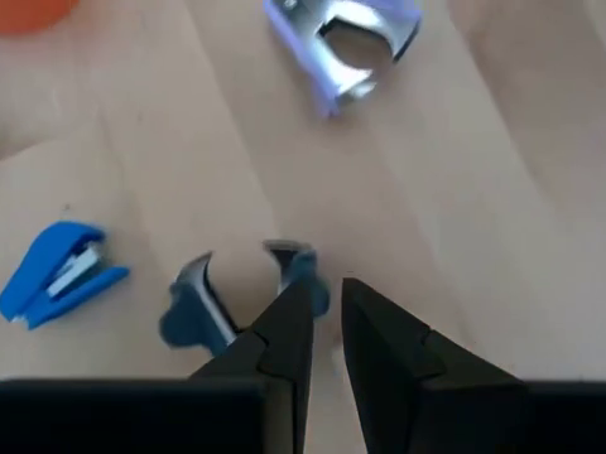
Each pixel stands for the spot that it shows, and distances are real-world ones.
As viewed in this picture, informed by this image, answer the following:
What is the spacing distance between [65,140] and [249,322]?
3.97 inches

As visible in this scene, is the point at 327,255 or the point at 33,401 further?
the point at 327,255

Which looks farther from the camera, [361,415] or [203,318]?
[203,318]

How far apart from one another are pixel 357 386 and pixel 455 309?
72 mm

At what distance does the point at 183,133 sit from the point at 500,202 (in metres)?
0.12

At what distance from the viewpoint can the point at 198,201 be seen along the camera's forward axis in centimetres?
15.4

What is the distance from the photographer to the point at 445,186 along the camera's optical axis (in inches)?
6.04

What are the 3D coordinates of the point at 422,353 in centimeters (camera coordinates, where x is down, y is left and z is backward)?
(2.0, -1.9, -6.7)

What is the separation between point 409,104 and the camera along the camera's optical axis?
15.7 centimetres

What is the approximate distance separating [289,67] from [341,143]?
0.04 meters

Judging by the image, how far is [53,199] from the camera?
0.15 metres

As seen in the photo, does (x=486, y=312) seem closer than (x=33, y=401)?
No

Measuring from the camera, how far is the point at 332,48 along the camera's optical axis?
0.519 ft

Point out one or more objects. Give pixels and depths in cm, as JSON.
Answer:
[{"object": "small blue stapler", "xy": [59, 273], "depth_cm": 13.8}, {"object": "small blue-grey claw-shaped staple remover", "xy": [220, 303], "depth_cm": 14.8}]

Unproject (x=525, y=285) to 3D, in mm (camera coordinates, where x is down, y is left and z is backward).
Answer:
(21, -80, -149)

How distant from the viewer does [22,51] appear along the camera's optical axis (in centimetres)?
16.1

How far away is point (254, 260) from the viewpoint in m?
0.15

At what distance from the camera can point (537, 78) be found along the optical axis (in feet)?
0.52
